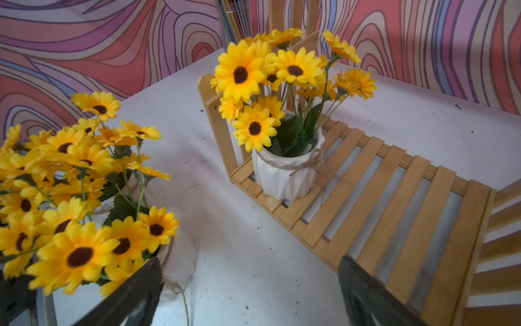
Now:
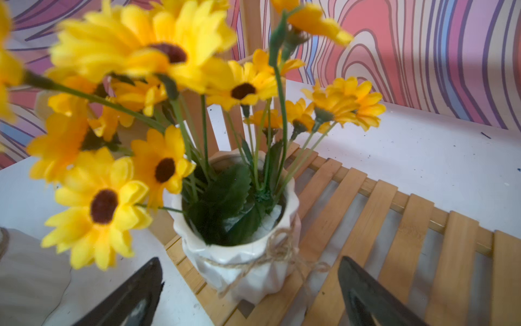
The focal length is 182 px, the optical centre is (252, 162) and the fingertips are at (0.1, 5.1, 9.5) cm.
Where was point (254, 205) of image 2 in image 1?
[298, 141]
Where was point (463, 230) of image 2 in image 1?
[419, 166]
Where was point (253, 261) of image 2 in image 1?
[301, 165]
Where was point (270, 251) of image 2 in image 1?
[310, 160]
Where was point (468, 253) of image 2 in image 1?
[418, 178]
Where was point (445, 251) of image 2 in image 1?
[405, 177]
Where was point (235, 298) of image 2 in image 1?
[281, 196]
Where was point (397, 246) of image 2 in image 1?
[377, 175]
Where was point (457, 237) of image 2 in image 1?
[414, 169]
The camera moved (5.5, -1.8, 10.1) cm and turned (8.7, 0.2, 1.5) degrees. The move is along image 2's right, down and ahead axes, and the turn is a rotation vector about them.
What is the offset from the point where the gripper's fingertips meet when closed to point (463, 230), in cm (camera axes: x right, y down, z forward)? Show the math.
Match in image 1: (419, 166)
Lens distortion: small
With the camera's turn undone = (419, 166) rotated by (-8.7, -0.2, -1.5) degrees = (420, 189)
Parallax in x = 420 - 463 = -43 px
Pixels from centre = 420 - 252 = 168 px
Depth = (focal length · move right - pixels from centre · move ahead) / parallax = (182 · 5.5 - 168 · 10.1) / (-43) = (1001 - 1696.8) / (-43) = -695.8 / (-43) = 16.2 cm
Right of the camera ≈ 18.9 cm
Down from the camera ≈ 5.7 cm
From the fingertips = (right, down, depth) - fingertips = (18.9, 5.7, 16.2) - (0.1, 5.1, 9.5) = (18.8, 0.6, 6.7) cm
Is that point where the fingertips would close? no
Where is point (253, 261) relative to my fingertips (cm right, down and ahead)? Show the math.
Match in image 1: (301, 165)
Lens distortion: small, but non-square pixels can throw off triangulation
Estimated depth ≈ 9.7 cm
Right of the camera ≈ 0.1 cm
Down from the camera ≈ 4.9 cm
From the fingertips = (right, down, depth) - fingertips = (0.1, 4.9, 9.7) - (0.1, 5.1, 9.5) = (0.0, -0.2, 0.2) cm
Is that point where the fingertips would close? yes
